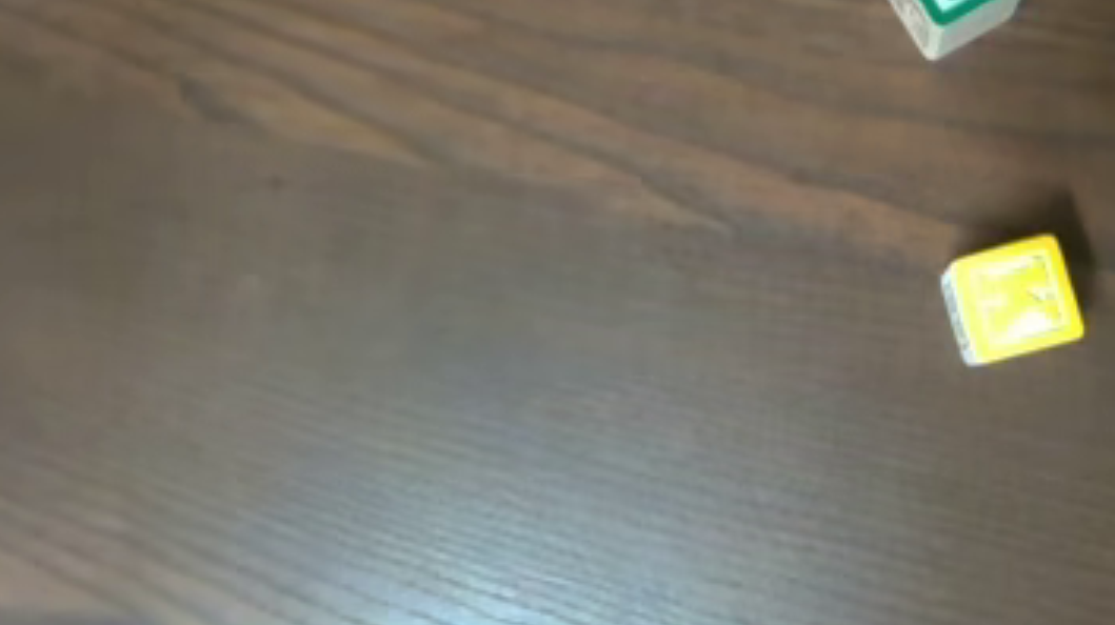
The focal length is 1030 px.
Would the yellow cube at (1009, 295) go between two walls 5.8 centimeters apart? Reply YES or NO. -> YES.
